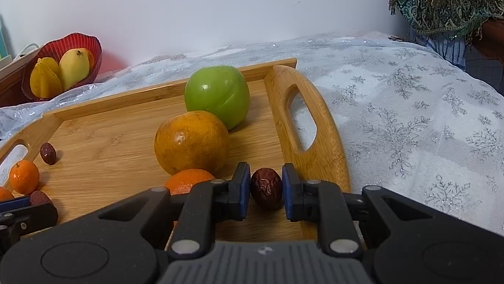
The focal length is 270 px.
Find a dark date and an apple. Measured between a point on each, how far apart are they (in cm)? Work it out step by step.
Dark date: pixel (266, 189), depth ≈ 14.0 cm
Apple: pixel (217, 96), depth ≈ 21.4 cm
Difference in the image plane ≈ 6.5 cm
Depth difference = 21.4 - 14.0 = 7.4 cm
Distance = √(difference in the image plane² + depth difference²) = √(6.5² + 7.4²) = 9.8 cm
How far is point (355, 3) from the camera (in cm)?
61.3
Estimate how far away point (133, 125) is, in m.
0.274
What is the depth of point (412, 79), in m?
0.301
